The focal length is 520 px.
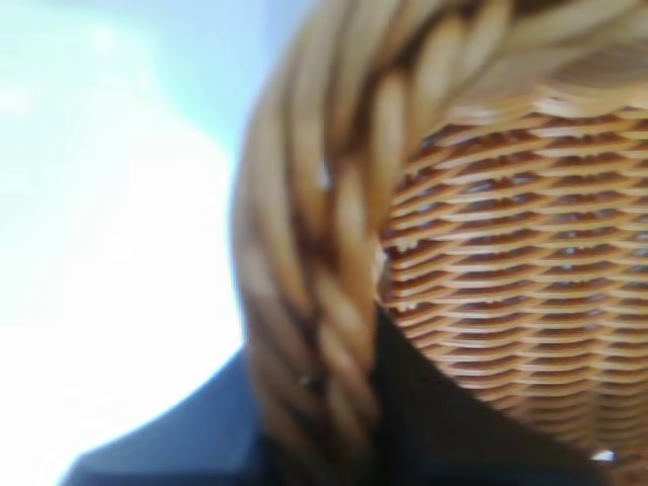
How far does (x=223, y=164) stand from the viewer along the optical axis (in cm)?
14.5

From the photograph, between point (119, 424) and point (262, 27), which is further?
point (119, 424)

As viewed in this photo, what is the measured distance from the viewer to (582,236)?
0.470 feet

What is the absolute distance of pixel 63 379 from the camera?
17.0cm

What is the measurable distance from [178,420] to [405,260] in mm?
87

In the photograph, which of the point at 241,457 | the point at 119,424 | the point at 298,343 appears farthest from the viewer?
the point at 119,424

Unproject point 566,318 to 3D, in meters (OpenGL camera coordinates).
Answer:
(0.069, -0.026, -0.154)

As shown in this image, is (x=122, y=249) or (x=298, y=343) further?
(x=122, y=249)

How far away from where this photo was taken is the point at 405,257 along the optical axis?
0.472ft

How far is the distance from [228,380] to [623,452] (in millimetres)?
156

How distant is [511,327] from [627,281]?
0.114 ft

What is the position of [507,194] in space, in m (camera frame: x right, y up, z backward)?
(0.047, 0.009, -0.138)

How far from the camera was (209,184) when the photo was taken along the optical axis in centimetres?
14.7

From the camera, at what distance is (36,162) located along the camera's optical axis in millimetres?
143

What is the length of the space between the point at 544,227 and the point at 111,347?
0.444 ft

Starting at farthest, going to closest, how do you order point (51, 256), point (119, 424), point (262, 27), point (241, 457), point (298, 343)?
point (119, 424), point (51, 256), point (262, 27), point (298, 343), point (241, 457)

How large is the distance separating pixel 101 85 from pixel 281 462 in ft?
0.345

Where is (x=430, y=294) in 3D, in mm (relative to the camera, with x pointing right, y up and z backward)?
(29, -18, -149)

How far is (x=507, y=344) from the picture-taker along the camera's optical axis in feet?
0.517

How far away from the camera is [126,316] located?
0.532ft

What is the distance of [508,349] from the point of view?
6.19 inches

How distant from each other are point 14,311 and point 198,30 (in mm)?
102
